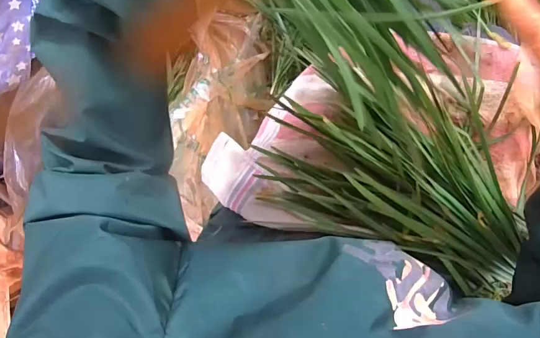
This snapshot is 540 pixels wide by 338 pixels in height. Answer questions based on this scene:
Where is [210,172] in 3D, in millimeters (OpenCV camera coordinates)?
(-79, 5, 502)

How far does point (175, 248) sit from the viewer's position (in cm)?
30.1

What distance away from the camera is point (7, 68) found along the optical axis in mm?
548

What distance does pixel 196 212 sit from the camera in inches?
25.37

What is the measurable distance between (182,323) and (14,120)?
60.1 cm

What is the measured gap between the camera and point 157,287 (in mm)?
239

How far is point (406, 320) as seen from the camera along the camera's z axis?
260 mm

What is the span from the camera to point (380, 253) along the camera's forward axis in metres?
0.304

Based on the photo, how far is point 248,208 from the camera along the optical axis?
441 mm

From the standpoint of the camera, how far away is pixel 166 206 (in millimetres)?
302

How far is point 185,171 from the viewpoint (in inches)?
24.29

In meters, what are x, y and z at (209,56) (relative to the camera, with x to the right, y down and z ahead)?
(-0.105, -0.189, 0.622)

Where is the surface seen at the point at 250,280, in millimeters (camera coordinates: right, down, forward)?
(-14, 79, 263)

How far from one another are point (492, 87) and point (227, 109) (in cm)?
42.1
